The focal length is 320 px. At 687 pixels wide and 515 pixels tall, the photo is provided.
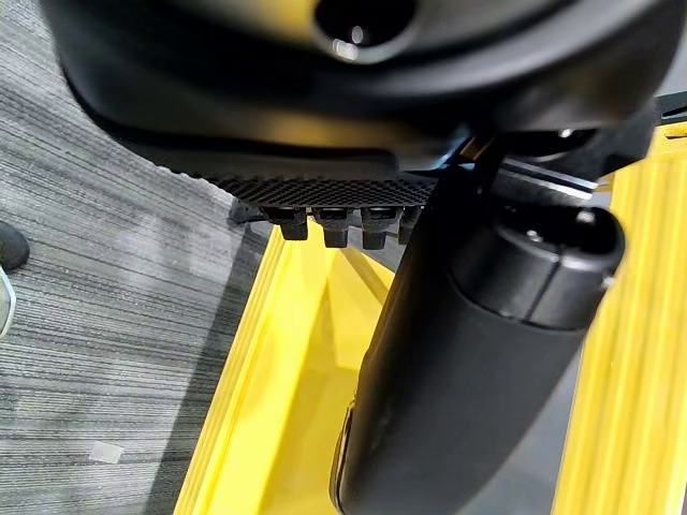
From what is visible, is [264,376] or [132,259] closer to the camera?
[264,376]

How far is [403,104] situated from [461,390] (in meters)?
0.054

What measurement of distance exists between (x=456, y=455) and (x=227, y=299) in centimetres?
55.3

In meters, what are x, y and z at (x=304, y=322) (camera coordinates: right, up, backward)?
(-0.077, -0.076, -0.452)

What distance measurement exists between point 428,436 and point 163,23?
0.280 feet

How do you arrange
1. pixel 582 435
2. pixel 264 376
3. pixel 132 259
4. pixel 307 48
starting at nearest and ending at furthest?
pixel 307 48 < pixel 582 435 < pixel 264 376 < pixel 132 259

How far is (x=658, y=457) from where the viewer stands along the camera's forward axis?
16.6 centimetres

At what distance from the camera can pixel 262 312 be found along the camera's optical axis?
0.414 metres

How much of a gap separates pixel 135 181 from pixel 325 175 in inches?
20.87

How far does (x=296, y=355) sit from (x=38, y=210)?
385 millimetres

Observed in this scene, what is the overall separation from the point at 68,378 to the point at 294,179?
1.833 ft

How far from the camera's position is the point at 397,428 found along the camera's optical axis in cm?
7.2

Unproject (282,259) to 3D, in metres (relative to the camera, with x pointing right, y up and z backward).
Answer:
(-0.100, 0.012, -0.424)

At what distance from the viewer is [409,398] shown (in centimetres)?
6.9

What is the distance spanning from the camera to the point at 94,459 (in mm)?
464

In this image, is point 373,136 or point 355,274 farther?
point 355,274

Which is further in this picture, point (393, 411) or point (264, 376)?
point (264, 376)

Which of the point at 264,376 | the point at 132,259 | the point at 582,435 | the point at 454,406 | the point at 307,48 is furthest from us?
the point at 132,259

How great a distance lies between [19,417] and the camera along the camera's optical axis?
0.409 meters

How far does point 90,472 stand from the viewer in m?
0.462

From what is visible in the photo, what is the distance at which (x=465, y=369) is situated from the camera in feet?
0.206

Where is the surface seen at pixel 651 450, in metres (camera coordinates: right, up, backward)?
(0.157, -0.098, -0.169)

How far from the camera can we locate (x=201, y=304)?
540 millimetres
